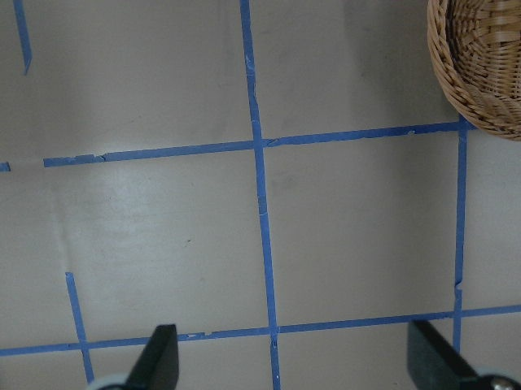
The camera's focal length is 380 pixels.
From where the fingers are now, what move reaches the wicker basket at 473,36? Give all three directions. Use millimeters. 212 mm right, 199 mm up, 265 mm forward.
